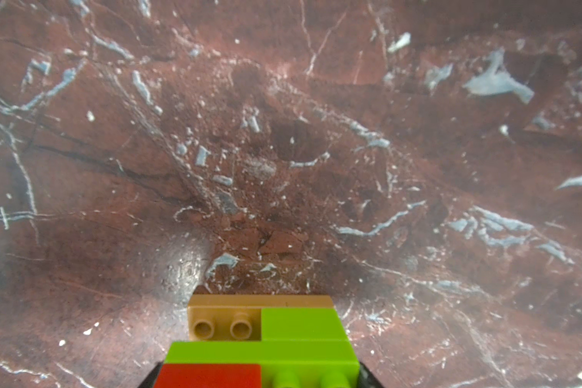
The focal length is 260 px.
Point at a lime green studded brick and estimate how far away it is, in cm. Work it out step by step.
Position in the image: (309, 324)
Endpoints: (261, 324), (341, 324)
Size in pixels = 341 - 261 = 80 px
True size: about 3.2 cm
Distance = focal length * true size / size in pixels = 260 * 3.2 / 80 = 10.4 cm
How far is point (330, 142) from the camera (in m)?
0.102
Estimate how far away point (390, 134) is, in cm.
10.1
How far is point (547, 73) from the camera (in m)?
0.095
